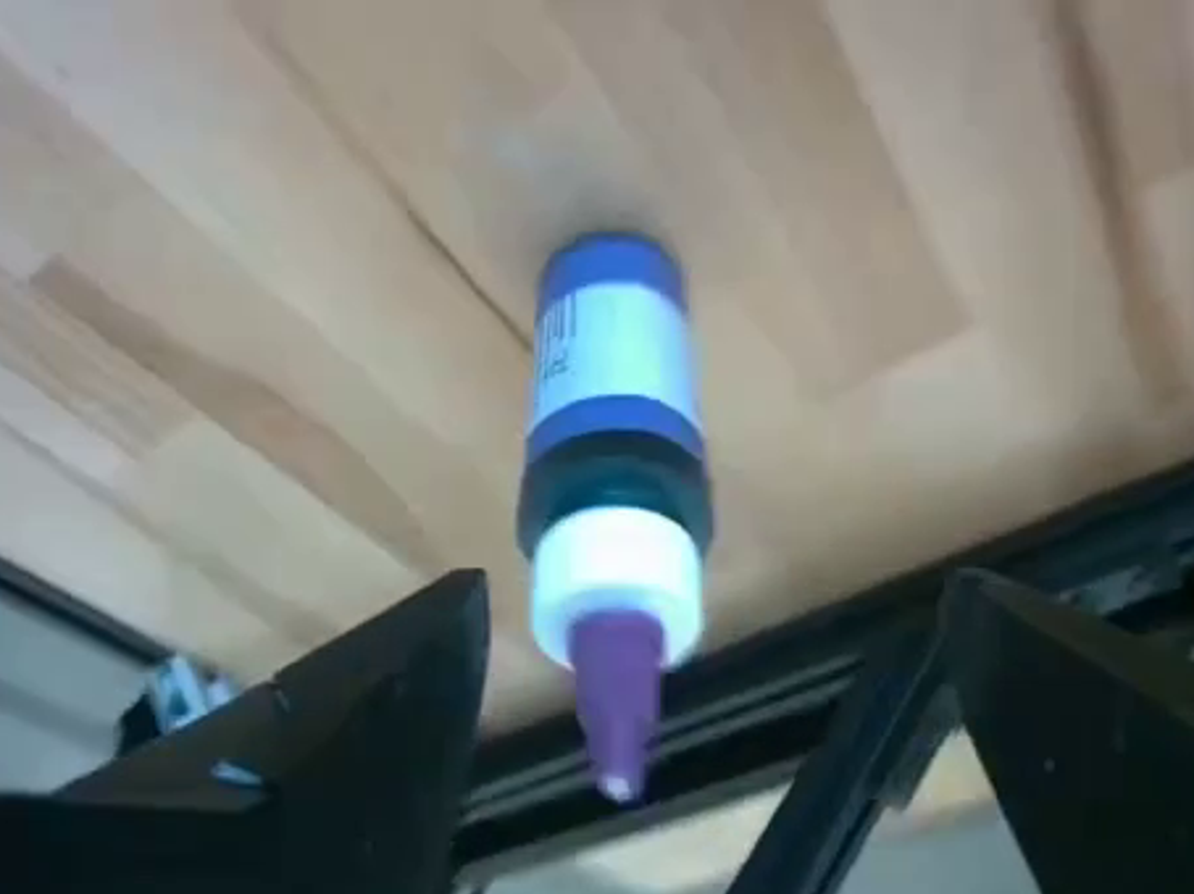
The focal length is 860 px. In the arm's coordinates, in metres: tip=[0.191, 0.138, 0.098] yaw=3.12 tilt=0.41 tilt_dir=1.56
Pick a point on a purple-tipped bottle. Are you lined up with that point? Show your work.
Purple-tipped bottle: at (616, 503)
Going straight down, the gripper lands at: (703, 216)
Gap right in the image ≈ -0.016 m
Gap up in the image ≈ -0.004 m
Image right, in the arm's axes = (cos(yaw), sin(yaw)) = (cos(3.12), sin(3.12)) = (-1.000, 0.022)
Image up, in the arm's axes = (-sin(yaw), cos(yaw)) = (-0.022, -1.000)
Move = gap right × image right + gap up × image up = -0.016 × (-1.000, 0.022) + (-0.004) × (-0.022, -1.000) = (0.016, 0.004) m
Goal = tip + move = (0.191, 0.138) + (0.016, 0.004) = (0.207, 0.142) m
Length of the move = √(0.016² + 0.004²) = 0.016 m
Lined up (within 0.02 m)? 0.016 < 0.02, so yes
